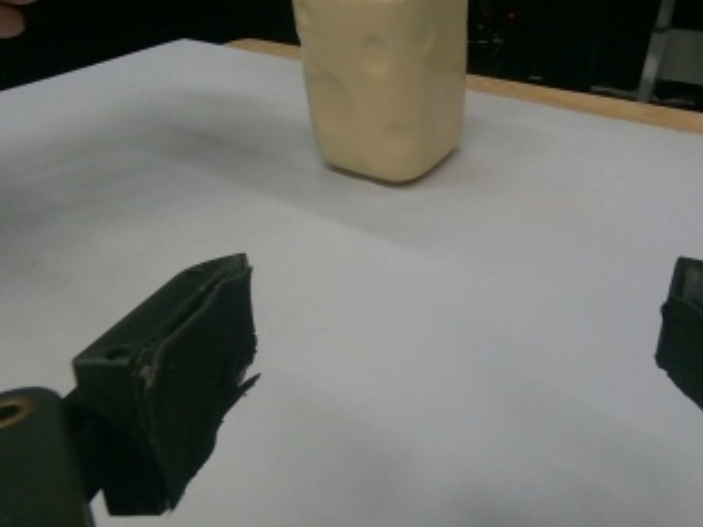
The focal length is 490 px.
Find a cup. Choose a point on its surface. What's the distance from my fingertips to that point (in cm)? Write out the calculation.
Where the fingertips would meet: at (444, 283), depth ≈ 11.2 cm
Cup: at (380, 39), depth ≈ 25.4 cm
Ahead = object depth - fingertip depth = 25.4 - 11.2 = 14.2 cm
Right of the fingertips ≈ -2.2 cm
Down from the fingertips ≈ -11.8 cm
Total distance = √(ahead² + right² + down²) = √(14.2² + (-2.2)² + (-11.8)²) = 18.6 cm
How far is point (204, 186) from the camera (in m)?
0.32
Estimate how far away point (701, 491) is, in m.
0.15
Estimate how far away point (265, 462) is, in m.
0.17
